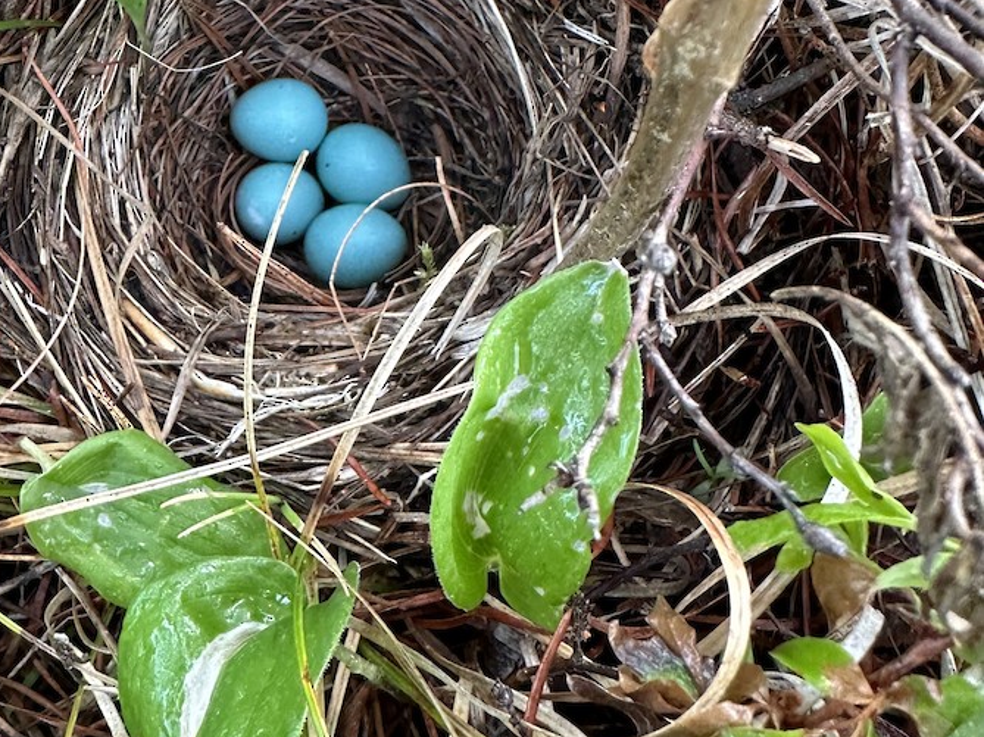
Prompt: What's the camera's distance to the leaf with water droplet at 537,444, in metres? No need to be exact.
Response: 0.21

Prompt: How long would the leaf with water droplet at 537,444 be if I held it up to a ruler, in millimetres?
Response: 52

